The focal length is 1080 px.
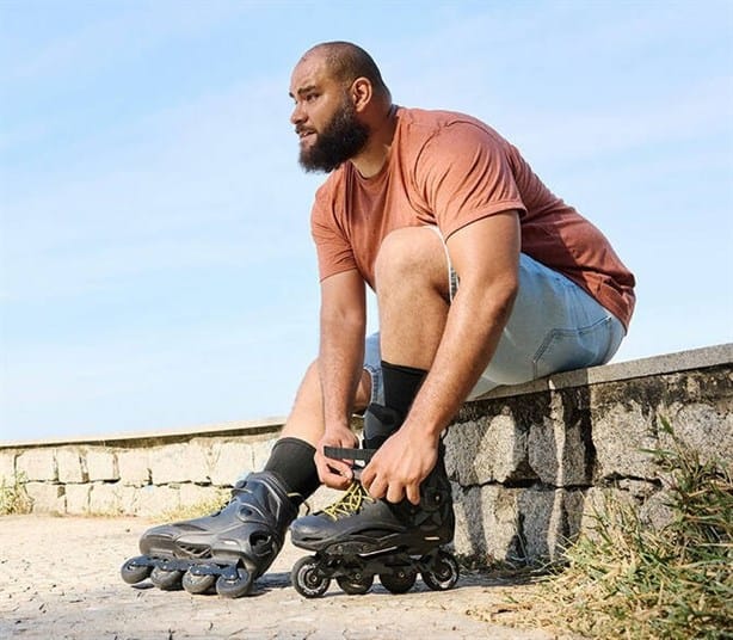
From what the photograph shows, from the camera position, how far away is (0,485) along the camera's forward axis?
816cm

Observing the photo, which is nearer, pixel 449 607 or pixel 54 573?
pixel 449 607

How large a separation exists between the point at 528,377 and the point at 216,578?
1.04 m

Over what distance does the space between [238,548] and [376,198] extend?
3.40ft

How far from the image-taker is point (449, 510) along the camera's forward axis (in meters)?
2.77

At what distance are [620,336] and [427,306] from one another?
899 mm

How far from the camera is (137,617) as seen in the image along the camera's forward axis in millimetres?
2594

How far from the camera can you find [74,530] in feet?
19.5

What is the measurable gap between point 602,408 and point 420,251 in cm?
74

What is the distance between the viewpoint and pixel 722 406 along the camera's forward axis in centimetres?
251

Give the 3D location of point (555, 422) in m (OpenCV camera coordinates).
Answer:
(0.55, 0.30, 3.13)

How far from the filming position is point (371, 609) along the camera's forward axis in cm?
258

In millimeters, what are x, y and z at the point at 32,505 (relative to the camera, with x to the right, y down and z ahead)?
(-2429, 1352, 7836)

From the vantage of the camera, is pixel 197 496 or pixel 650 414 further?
pixel 197 496

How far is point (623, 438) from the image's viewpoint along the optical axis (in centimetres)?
286

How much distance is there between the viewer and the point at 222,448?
602cm

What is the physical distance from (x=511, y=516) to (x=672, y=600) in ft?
4.04

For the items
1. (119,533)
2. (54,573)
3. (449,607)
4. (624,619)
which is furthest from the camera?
(119,533)

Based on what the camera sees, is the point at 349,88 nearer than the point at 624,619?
No

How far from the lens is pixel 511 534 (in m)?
3.29

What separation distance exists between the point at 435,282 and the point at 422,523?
62 cm

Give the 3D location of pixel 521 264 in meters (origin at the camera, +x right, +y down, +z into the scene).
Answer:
(0.41, -0.15, 2.89)

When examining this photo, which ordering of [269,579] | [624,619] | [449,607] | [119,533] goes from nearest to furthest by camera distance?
[624,619]
[449,607]
[269,579]
[119,533]
